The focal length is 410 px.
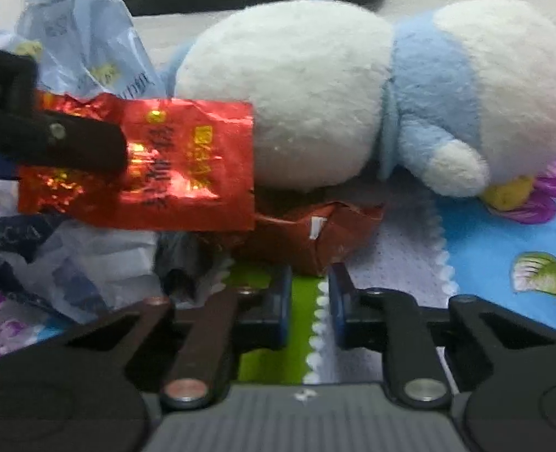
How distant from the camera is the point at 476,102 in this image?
0.169 meters

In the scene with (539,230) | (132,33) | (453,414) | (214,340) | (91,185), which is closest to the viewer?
(453,414)

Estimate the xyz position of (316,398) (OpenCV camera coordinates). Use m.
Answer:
(0.006, 0.027, 0.059)

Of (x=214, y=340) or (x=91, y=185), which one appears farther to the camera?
(x=91, y=185)

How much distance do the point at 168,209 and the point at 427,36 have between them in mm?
152

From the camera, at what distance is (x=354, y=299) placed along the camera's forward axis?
0.350 ft

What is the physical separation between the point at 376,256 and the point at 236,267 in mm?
70

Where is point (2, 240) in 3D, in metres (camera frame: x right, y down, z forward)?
(-0.130, 0.011, 0.161)

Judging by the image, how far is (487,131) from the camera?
0.173 m

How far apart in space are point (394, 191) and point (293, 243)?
0.087 metres

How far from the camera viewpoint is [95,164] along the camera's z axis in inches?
5.43

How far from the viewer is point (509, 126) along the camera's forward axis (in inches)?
6.66

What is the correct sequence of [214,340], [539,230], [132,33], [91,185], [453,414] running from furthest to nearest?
[132,33], [539,230], [91,185], [214,340], [453,414]

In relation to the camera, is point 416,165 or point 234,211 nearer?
point 234,211

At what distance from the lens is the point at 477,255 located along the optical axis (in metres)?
0.186

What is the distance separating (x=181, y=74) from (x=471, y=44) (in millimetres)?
151

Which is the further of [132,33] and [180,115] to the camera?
[132,33]

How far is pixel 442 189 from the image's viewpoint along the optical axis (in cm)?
18.8

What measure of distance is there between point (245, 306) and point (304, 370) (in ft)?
0.239

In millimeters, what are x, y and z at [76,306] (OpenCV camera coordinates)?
(-93, 39, 170)

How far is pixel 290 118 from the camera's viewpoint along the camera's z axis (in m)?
0.181

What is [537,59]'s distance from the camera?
0.160m
